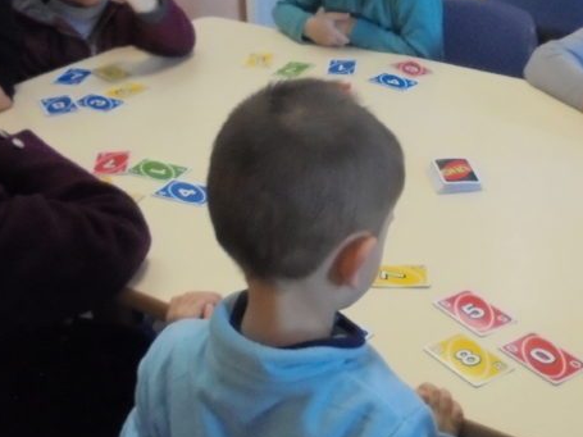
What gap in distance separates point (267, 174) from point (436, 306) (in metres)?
0.48

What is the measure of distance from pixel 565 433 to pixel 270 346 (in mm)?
348

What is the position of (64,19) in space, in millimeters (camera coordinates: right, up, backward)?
(-498, 439, -2357)

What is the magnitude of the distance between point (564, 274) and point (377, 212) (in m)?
0.51

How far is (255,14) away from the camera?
3.88 metres

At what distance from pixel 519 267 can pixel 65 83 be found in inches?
44.0

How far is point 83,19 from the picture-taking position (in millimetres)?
2377

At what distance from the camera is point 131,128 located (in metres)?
1.94

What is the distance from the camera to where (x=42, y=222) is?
1.32 metres

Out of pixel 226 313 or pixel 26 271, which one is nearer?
pixel 226 313

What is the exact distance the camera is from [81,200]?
1472 millimetres

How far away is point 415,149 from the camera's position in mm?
1798

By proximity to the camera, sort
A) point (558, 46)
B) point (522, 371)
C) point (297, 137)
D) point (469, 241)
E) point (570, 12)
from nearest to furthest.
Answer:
point (297, 137), point (522, 371), point (469, 241), point (558, 46), point (570, 12)

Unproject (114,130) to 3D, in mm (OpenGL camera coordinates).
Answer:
(-318, 161, -1940)

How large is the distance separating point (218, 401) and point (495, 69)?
1571 millimetres

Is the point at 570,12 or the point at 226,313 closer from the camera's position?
the point at 226,313

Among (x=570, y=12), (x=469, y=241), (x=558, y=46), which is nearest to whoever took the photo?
(x=469, y=241)

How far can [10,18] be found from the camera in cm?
213

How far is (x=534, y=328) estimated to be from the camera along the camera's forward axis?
1.30m

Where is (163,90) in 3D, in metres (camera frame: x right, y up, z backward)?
(-0.25, 0.26, -2.12)

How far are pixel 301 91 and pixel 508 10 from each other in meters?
1.51

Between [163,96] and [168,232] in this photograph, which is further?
[163,96]

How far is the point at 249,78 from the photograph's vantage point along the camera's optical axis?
2166 mm
